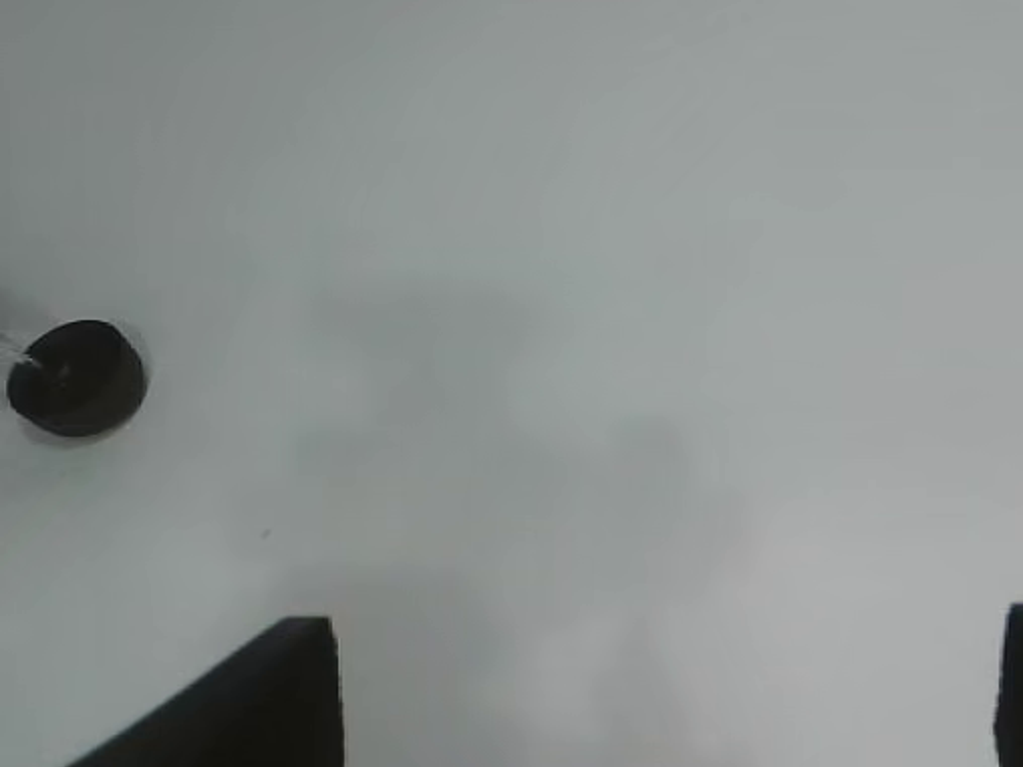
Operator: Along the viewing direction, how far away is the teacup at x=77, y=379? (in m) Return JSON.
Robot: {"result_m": 0.39}
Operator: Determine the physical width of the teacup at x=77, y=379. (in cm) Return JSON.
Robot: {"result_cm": 5}
